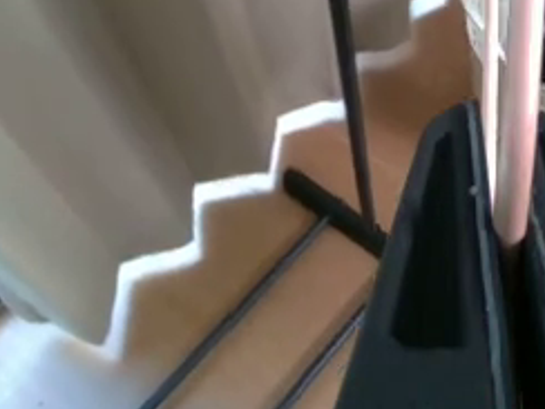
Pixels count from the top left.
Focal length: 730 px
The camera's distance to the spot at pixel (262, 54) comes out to 1.13 m.
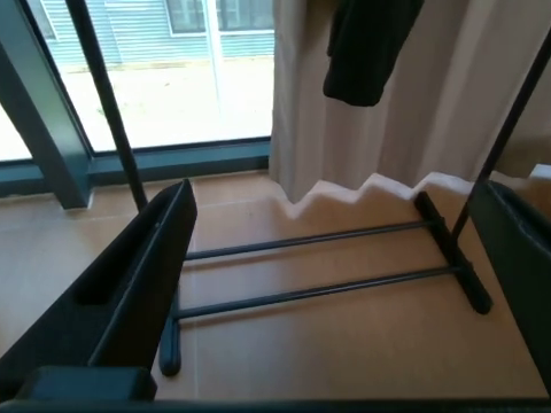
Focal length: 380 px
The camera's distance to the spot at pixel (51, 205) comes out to 1.26 m.
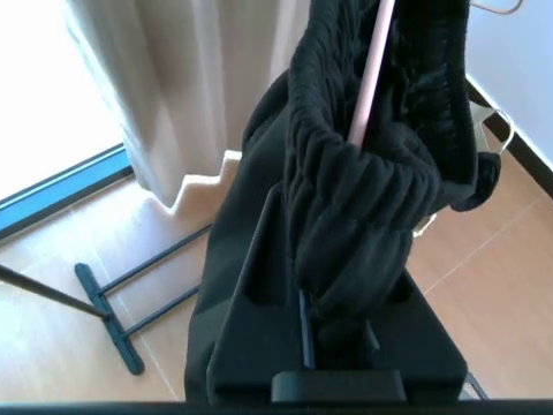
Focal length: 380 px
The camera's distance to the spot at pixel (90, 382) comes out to 1.17 m.
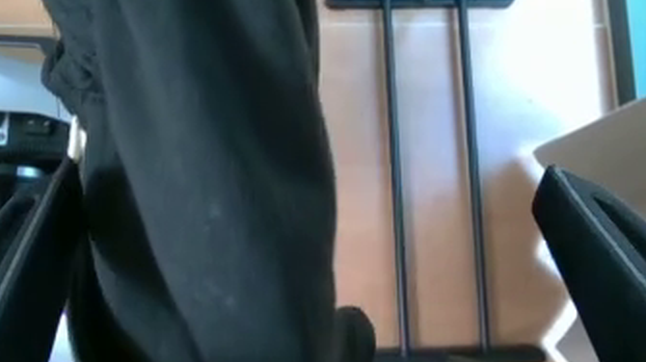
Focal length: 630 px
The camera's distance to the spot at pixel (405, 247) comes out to 1.28 m.
